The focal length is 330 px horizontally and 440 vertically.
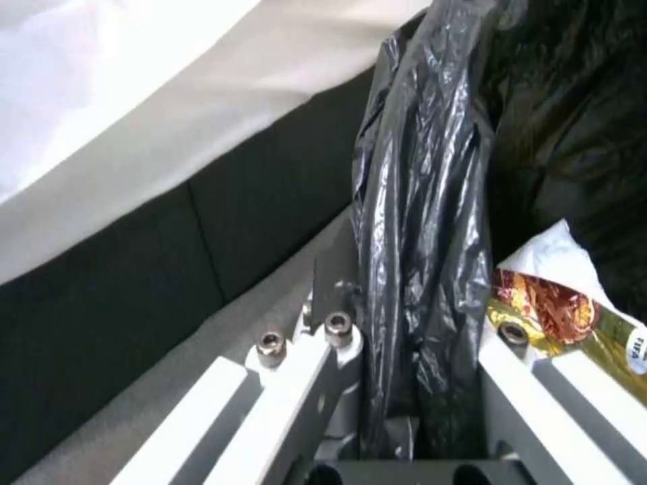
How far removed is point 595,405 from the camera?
0.070m

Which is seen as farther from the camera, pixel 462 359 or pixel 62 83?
pixel 62 83

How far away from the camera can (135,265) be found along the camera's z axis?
0.759ft

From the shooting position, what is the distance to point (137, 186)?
19.3 centimetres

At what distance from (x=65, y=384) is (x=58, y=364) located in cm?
1.6

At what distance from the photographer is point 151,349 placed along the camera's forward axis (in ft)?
0.885

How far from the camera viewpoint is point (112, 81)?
0.127 meters

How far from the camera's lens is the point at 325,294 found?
110 millimetres

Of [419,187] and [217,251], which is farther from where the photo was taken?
[217,251]

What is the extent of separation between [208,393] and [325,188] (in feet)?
0.897

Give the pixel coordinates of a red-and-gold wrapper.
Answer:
(553, 310)

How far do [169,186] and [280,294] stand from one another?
147 mm

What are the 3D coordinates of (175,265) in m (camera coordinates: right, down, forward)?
(-0.115, 0.011, 0.255)

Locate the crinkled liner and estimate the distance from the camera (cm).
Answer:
(418,222), 9.5 cm

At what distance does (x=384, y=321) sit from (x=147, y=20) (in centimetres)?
12.5

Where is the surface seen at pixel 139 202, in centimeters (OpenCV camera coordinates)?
(-11.2, -2.0, 19.8)

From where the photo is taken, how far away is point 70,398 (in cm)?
23.6

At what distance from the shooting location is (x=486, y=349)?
8.5 centimetres

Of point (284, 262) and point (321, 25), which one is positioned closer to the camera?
point (321, 25)
